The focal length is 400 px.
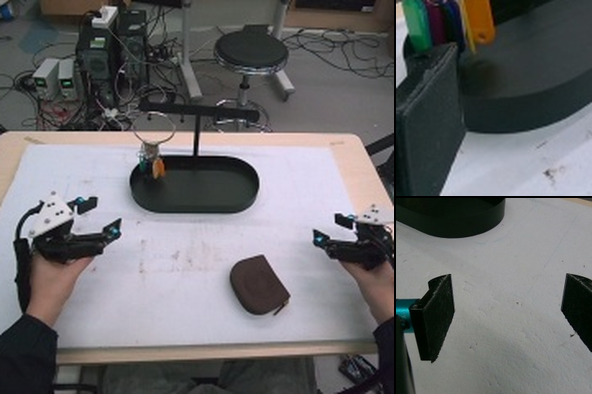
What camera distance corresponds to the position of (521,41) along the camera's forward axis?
341mm

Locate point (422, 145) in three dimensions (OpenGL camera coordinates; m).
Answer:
(-0.014, -0.009, -0.083)

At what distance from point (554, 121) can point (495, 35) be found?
12.2 cm

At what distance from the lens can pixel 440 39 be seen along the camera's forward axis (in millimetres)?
292

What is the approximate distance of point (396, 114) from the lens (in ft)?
0.246

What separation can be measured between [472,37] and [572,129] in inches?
4.06

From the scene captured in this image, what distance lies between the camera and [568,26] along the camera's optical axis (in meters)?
0.352

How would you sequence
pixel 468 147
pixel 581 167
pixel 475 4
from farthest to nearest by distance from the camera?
pixel 475 4
pixel 468 147
pixel 581 167

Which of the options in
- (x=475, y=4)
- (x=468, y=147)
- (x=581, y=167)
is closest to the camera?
(x=581, y=167)

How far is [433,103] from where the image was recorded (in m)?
0.089

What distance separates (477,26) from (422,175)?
225 millimetres

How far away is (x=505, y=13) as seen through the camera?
378mm

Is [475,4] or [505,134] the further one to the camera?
[475,4]

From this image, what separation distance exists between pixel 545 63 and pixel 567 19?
0.241ft

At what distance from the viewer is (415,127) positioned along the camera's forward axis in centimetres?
8.0

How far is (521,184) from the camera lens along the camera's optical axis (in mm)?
228

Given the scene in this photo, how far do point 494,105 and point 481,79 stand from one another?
0.215 feet

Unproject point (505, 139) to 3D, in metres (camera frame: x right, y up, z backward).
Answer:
(0.008, -0.026, -0.255)

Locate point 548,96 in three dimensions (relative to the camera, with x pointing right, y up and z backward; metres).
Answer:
(0.034, 0.001, -0.246)

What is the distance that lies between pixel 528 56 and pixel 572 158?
114mm

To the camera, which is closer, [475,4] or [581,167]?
[581,167]

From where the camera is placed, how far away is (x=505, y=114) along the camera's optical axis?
0.248 metres
